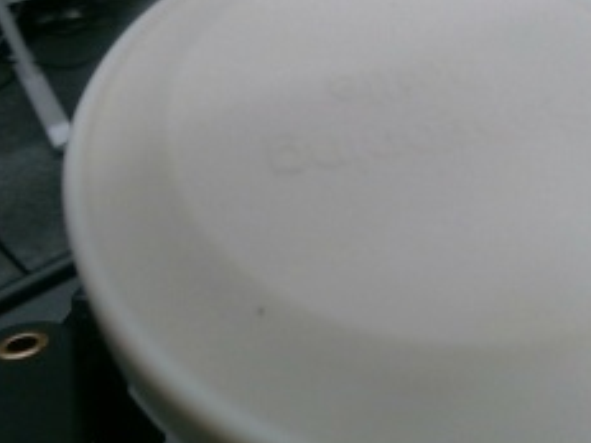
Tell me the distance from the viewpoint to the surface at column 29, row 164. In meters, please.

1.603 meters.

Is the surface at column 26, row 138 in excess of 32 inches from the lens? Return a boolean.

True

